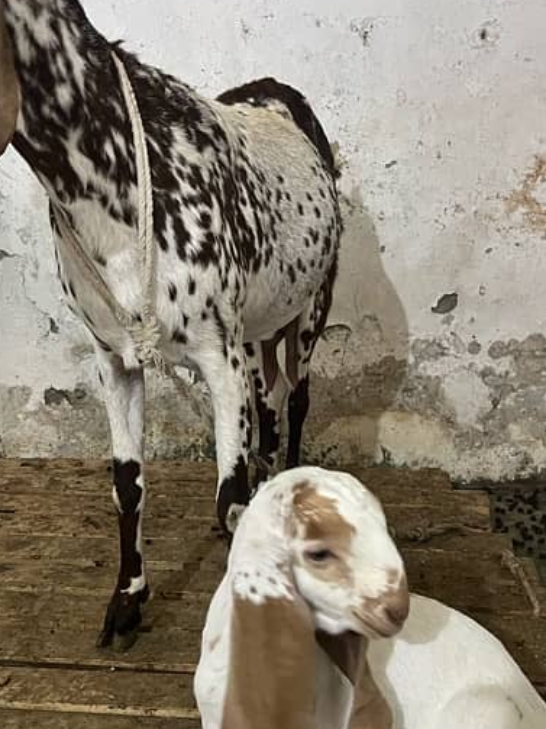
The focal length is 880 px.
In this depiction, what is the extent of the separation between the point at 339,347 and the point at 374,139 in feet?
2.28

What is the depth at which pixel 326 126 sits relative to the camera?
296cm

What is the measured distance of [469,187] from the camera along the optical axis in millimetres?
2968

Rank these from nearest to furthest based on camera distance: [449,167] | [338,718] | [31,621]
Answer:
[338,718], [31,621], [449,167]

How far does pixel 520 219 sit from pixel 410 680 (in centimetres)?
221

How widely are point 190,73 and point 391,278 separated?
3.10ft

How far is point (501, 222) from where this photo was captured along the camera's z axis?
2.98 m

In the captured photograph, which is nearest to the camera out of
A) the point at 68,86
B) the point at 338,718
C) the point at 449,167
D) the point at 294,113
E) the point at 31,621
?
the point at 338,718

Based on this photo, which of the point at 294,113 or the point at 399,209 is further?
the point at 399,209

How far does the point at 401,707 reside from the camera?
103 cm

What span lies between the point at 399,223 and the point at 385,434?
740 mm

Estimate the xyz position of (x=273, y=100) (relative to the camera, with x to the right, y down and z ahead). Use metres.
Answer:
(0.00, -0.72, 2.48)

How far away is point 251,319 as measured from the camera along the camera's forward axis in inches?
78.3

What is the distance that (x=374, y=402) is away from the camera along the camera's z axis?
314 cm

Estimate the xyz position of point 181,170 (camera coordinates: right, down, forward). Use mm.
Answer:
(-165, -349, 1637)

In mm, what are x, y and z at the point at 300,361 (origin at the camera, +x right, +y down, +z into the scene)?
(81, -6, 2577)

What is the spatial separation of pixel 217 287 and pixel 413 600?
28.6 inches

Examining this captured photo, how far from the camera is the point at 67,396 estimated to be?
3185mm

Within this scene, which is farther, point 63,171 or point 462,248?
point 462,248

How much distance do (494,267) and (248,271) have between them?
1.46 metres

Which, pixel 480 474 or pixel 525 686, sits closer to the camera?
pixel 525 686

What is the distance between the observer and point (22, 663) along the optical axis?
1.69m

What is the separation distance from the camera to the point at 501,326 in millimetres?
3055
